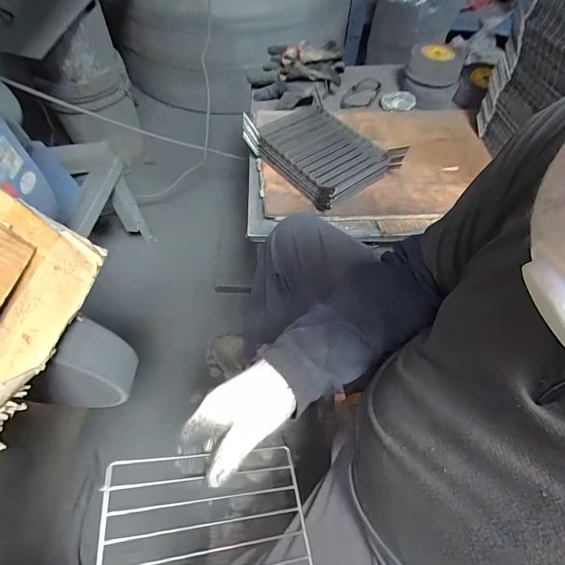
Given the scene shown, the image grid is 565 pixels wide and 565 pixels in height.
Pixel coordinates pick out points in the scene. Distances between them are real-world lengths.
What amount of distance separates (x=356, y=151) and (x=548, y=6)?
1.475ft

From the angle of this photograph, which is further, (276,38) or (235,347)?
(276,38)

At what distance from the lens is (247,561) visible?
48.9 cm

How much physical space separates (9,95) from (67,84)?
0.46 m

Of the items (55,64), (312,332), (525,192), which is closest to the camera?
(525,192)

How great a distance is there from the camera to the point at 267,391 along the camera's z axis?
0.37 m

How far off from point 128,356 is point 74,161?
77.7 cm

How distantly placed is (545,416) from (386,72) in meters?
1.14

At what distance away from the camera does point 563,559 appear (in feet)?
0.64

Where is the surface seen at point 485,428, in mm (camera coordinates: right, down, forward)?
(145, 105, 255)

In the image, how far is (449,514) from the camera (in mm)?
268

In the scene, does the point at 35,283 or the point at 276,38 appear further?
the point at 276,38

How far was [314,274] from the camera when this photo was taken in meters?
0.59

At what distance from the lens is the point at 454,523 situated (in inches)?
10.28

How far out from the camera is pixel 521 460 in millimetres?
225

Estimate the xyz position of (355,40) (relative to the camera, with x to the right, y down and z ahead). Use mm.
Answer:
(382, -1271, 1868)

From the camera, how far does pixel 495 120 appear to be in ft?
2.83

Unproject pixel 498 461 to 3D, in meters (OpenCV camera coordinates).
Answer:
(0.146, 0.120, 0.240)

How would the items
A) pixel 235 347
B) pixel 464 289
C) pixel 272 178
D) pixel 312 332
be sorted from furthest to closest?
pixel 235 347 → pixel 272 178 → pixel 312 332 → pixel 464 289

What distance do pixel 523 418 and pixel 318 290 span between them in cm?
38.8

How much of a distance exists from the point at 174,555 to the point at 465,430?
1.363 feet

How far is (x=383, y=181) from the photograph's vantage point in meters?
0.81

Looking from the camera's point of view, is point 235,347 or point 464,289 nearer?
point 464,289
